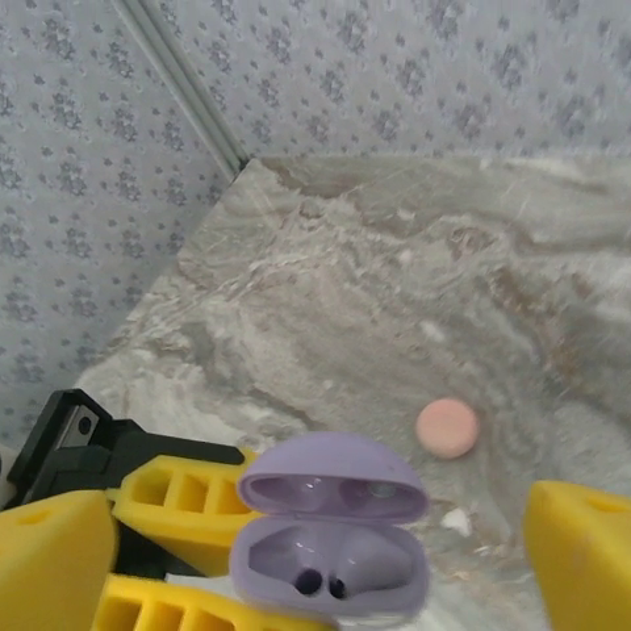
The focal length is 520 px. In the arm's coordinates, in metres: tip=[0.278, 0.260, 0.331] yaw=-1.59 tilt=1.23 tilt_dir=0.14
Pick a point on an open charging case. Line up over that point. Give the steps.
Open charging case: pixel (330, 559)
Spot straight below the gripper: (385, 569)
Gap right in the picture ≈ -0.012 m
Gap up in the picture ≈ 0.004 m
Picture right, in the arm's axes = (cos(yaw), sin(yaw)) = (cos(-1.59), sin(-1.59)) = (-0.019, -1.000)
Picture up, in the arm's axes = (-sin(yaw), cos(yaw)) = (1.000, -0.019)
Move = gap right × picture right + gap up × picture up = -0.012 × (-0.019, -1.000) + 0.004 × (1.000, -0.019) = (0.004, 0.012) m
Goal = tip + move = (0.278, 0.260) + (0.004, 0.012) = (0.282, 0.272) m
Length of the move = √(0.004² + 0.012²) = 0.013 m
Lined up before the move (within 0.02 m)? 0.013 < 0.02, so yes
